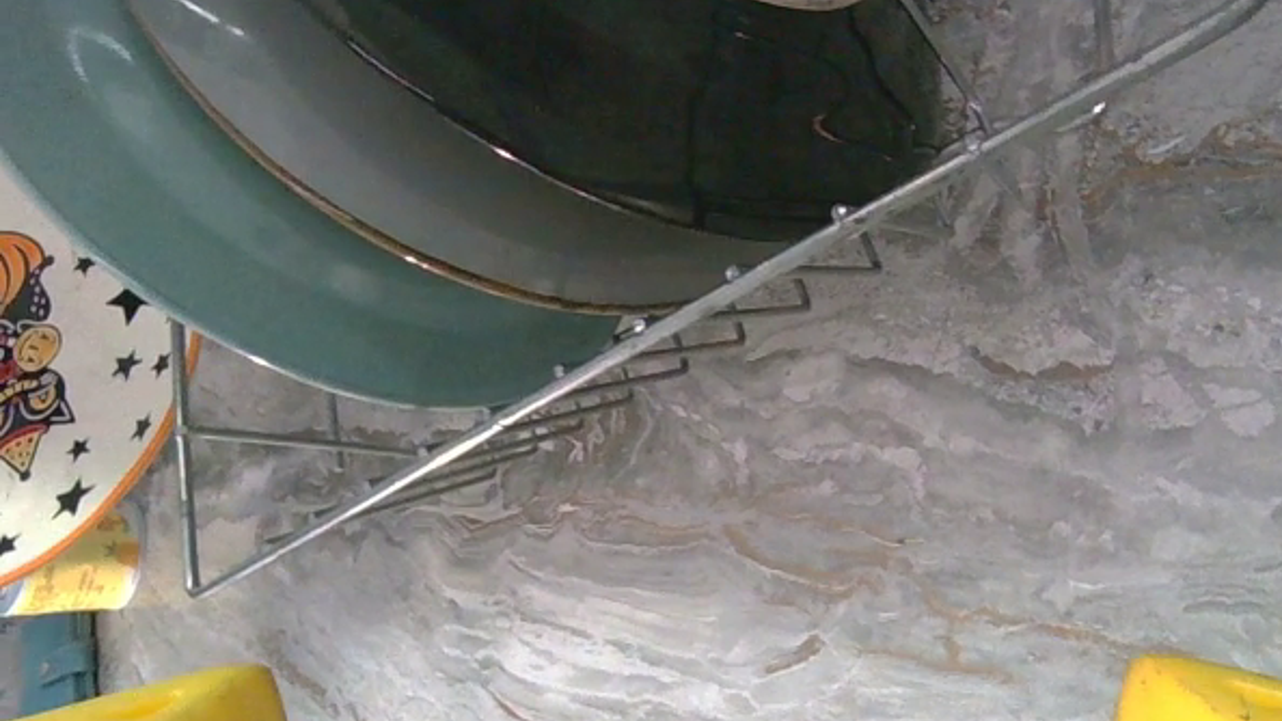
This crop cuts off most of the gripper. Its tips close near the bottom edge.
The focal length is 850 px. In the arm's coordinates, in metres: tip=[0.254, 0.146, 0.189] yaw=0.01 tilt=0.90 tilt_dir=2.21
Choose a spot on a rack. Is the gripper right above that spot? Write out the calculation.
Rack: pixel (534, 424)
Going straight down, the gripper lands at: (1082, 630)
Offset right in the image: about -0.102 m
Offset up in the image: about 0.055 m
Image right, in the arm's axes = (cos(yaw), sin(yaw)) = (cos(0.01), sin(0.01)) = (1.000, 0.010)
Image up, in the arm's axes = (-sin(yaw), cos(yaw)) = (-0.010, 1.000)
Move = offset right * image right + offset up * image up = -0.102 * (1.000, 0.010) + 0.055 * (-0.010, 1.000) = (-0.103, 0.054) m
Target = tip + move = (0.254, 0.146) + (-0.103, 0.054) = (0.151, 0.200) m
Distance to move = sqrt((-0.103)^2 + 0.054^2) = 0.116 m
Lined up (within 0.02 m)? 0.116 >= 0.02, so no
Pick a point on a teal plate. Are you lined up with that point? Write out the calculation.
Teal plate: pixel (121, 156)
Going straight down, the gripper lands at: (1082, 630)
Offset right in the image: about -0.149 m
Offset up in the image: about 0.110 m
Image right, in the arm's axes = (cos(yaw), sin(yaw)) = (cos(0.01), sin(0.01)) = (1.000, 0.010)
Image up, in the arm's axes = (-sin(yaw), cos(yaw)) = (-0.010, 1.000)
Move = offset right * image right + offset up * image up = -0.149 * (1.000, 0.010) + 0.110 * (-0.010, 1.000) = (-0.150, 0.109) m
Target = tip + move = (0.254, 0.146) + (-0.150, 0.109) = (0.104, 0.255) m
Distance to move = sqrt((-0.150)^2 + 0.109^2) = 0.185 m
Lined up (within 0.02 m)? 0.185 >= 0.02, so no
